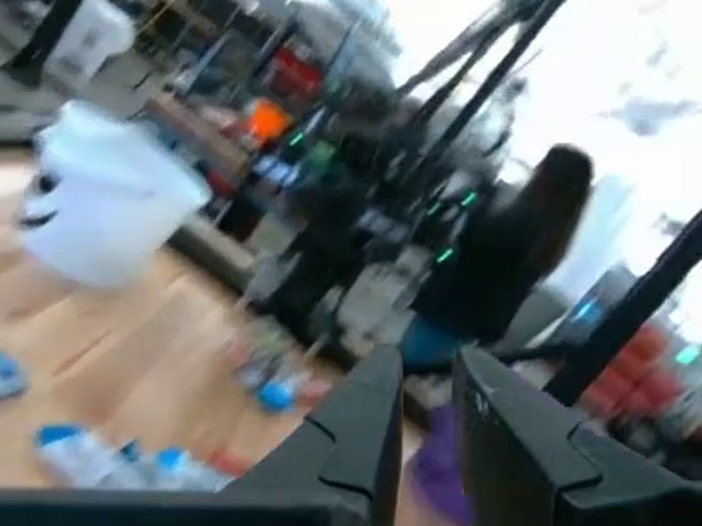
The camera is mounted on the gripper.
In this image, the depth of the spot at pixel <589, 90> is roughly 145.9 inches.
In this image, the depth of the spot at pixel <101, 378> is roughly 17.2 inches.
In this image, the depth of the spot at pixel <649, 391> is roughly 147.5 inches.
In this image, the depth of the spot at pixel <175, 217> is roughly 20.8 inches.
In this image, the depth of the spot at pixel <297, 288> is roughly 30.5 inches.
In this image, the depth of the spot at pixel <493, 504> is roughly 3.2 inches.
